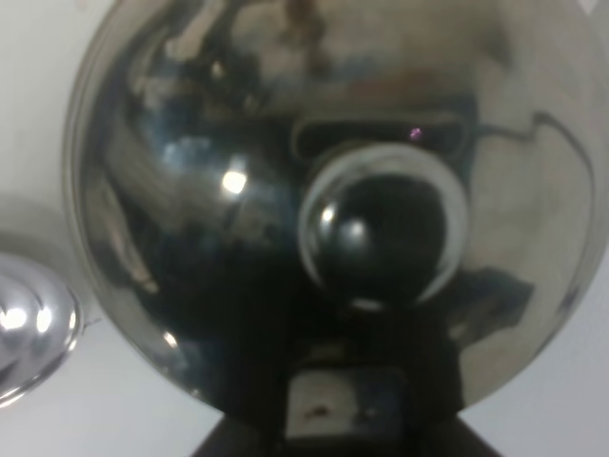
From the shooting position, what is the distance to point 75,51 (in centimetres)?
18.2

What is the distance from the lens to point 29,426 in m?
0.253

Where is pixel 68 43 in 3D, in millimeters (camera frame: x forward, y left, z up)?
(179, 73, 57)

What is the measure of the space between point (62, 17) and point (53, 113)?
33 mm

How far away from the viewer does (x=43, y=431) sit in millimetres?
258

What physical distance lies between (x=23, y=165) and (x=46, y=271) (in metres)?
0.036

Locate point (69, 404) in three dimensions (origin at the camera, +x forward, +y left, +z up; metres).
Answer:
(0.252, 0.102, -0.075)

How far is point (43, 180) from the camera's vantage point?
198mm

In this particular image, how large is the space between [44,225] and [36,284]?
0.91 inches

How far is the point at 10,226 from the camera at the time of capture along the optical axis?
7.81 inches

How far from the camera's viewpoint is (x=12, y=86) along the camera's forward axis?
7.06 inches

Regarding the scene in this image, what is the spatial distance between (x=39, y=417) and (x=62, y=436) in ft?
0.052

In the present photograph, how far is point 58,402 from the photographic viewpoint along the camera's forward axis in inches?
9.83

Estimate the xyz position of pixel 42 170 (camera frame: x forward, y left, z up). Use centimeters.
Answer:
(19.6, 8.9, 2.0)

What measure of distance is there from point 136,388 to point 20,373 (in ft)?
0.178

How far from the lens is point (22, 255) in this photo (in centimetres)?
20.6

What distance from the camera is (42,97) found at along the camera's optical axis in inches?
7.33

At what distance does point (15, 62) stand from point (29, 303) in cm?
7.9
